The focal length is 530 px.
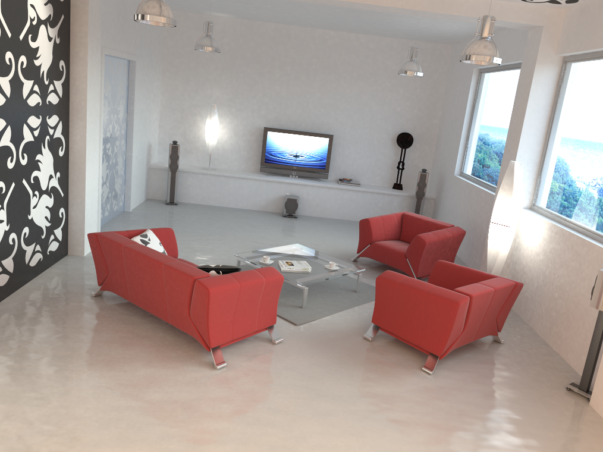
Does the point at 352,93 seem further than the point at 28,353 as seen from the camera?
Yes

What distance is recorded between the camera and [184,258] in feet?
22.6

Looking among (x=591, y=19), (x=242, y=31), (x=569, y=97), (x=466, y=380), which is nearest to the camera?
(x=466, y=380)

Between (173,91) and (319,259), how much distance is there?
550cm

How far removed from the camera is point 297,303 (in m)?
5.81

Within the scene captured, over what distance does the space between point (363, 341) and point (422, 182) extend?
5.33 m

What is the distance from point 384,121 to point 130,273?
6.95 m

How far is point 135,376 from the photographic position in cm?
404

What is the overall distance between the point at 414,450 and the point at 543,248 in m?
3.26

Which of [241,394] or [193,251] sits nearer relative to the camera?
[241,394]

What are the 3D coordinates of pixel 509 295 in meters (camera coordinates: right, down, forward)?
(1.99, 0.67, 5.06)

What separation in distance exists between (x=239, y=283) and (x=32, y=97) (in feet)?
9.53

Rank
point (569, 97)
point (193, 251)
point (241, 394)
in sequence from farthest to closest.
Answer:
point (193, 251) → point (569, 97) → point (241, 394)

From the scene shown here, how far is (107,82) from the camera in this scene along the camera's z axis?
7.51 m

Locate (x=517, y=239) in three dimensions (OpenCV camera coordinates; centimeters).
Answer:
(266, 17, 652)

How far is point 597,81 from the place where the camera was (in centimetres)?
538

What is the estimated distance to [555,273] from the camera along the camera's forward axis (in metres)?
5.54

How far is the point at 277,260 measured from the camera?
629 cm

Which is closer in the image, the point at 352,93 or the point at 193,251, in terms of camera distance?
the point at 193,251

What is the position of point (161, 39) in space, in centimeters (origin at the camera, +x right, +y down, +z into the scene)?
(-262, -349, 987)

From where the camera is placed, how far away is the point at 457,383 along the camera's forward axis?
14.8ft

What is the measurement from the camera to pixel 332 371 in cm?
446

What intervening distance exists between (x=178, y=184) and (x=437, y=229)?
513cm
